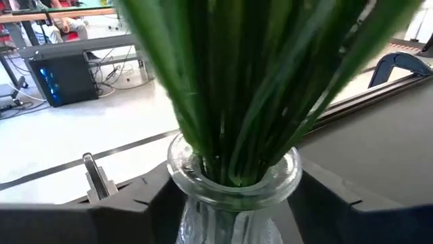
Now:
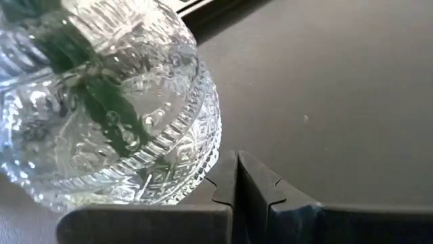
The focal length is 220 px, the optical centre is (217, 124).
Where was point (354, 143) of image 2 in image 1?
out of view
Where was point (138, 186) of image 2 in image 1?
out of view
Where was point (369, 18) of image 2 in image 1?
[388, 176]
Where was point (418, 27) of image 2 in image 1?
[421, 192]
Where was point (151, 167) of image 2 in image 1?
out of view
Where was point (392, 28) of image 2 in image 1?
[404, 188]
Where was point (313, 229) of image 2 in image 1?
on the gripper
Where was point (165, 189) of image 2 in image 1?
out of view
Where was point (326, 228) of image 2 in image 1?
on the gripper
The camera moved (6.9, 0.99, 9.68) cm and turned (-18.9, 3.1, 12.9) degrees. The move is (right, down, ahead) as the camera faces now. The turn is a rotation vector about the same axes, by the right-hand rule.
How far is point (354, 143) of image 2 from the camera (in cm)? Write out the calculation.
Same point in image 1: out of view, so can't triangulate
Estimated depth: about 10.4 cm
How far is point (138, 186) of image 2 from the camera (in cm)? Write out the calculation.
Same point in image 1: out of view, so can't triangulate
Estimated depth: about 9.2 cm
